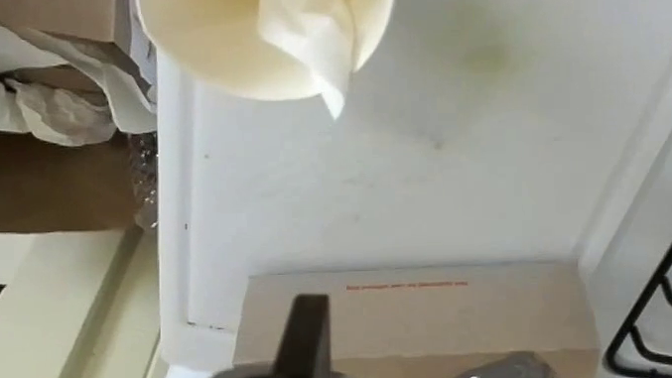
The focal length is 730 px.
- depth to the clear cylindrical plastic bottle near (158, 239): Not in this picture
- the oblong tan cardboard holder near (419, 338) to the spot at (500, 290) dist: 0.065 m
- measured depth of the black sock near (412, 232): Not in the image
